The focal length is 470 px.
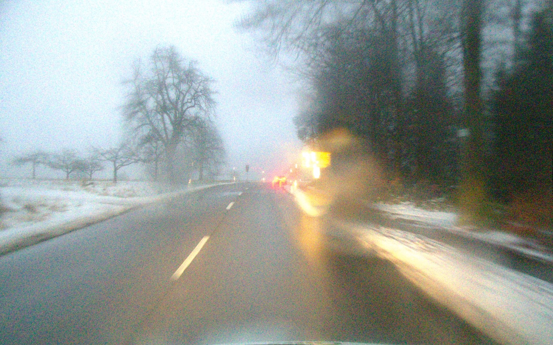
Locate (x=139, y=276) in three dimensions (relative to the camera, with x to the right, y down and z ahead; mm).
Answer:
(-2061, 1489, 6780)

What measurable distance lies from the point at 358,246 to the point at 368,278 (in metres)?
2.83

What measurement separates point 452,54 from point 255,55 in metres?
6.18

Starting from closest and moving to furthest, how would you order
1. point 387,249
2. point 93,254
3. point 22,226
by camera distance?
point 93,254
point 387,249
point 22,226

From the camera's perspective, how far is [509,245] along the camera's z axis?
33.6 feet

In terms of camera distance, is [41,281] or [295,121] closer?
[41,281]

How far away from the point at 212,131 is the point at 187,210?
38.7 metres

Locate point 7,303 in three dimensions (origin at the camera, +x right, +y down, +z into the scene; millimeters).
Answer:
(-3205, 1503, 5456)

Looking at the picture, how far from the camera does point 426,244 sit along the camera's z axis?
934 cm

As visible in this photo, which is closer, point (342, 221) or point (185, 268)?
point (185, 268)

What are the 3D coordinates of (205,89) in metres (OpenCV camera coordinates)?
(-8.80, -8.92, 54.47)

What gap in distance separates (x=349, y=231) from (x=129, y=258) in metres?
5.79

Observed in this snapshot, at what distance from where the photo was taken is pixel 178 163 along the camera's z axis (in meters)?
46.1

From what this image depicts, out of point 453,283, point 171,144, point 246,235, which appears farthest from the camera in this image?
point 171,144

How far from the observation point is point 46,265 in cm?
768

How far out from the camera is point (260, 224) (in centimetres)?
1346

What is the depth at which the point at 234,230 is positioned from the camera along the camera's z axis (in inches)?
476

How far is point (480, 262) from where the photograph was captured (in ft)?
24.9

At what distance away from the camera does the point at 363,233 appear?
11679 mm

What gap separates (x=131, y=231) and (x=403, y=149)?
20.3 metres

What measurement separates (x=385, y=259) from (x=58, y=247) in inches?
260

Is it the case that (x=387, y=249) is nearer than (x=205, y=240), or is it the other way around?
(x=387, y=249)

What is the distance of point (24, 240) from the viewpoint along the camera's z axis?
33.4ft
